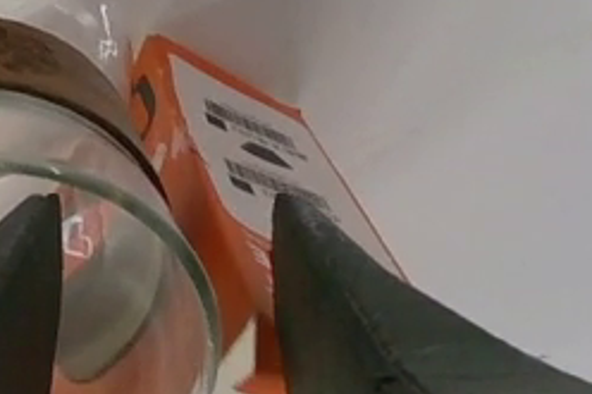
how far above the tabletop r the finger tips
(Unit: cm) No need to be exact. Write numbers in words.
Twelve centimetres

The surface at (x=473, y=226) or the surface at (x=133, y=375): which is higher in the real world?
The surface at (x=133, y=375)

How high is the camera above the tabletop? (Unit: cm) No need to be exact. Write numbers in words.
Twenty-four centimetres

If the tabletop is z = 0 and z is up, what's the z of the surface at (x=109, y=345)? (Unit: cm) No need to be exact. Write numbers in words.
Eleven centimetres

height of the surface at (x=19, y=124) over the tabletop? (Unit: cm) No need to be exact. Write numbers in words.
Eleven centimetres

